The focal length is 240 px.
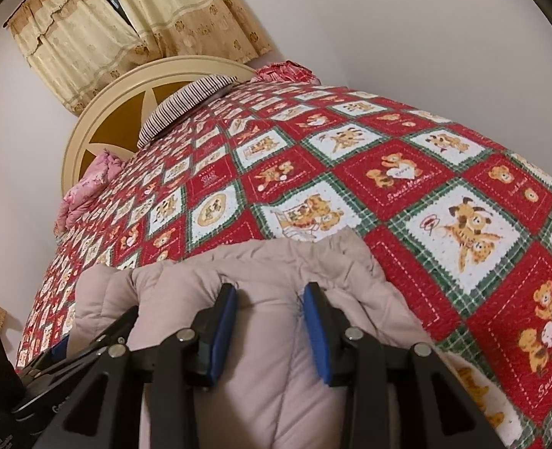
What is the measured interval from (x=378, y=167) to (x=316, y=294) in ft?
0.54

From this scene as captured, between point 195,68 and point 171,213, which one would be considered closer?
point 171,213

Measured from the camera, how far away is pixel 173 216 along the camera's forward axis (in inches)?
13.68

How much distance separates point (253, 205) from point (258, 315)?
0.508 ft

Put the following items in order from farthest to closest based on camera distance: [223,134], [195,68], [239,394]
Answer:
[195,68] → [223,134] → [239,394]

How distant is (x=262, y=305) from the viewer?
10.3cm

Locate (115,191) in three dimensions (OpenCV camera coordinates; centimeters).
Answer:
(-67.7, -14.6, 81.7)

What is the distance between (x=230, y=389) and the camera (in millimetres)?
65

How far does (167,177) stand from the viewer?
513 millimetres

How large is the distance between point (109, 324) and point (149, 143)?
4.399 feet

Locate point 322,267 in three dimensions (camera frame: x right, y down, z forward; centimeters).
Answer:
(2.5, 2.3, 12.4)

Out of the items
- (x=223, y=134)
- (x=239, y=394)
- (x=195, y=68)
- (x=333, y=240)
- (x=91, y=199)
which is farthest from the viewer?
(x=195, y=68)

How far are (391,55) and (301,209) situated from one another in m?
1.32

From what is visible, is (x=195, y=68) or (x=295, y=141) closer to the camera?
(x=295, y=141)

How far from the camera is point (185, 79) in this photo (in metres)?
1.25

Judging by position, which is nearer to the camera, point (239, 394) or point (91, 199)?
point (239, 394)

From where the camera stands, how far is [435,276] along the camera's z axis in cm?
11.8

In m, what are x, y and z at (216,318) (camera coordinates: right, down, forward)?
(-0.022, 0.035, 0.081)

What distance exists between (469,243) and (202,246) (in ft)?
0.83

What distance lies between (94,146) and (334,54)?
1.92m

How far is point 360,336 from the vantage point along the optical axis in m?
0.07

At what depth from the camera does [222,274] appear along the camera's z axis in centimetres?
12.3

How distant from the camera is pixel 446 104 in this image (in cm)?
81.3
